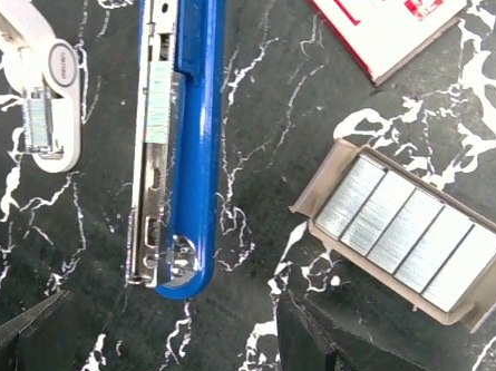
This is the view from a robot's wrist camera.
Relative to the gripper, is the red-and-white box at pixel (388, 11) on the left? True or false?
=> false
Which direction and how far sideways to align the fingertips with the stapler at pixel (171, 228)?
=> 0.5 cm left
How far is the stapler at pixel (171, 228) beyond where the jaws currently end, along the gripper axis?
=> 6.9 cm
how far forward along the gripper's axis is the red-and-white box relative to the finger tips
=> 9.5 cm
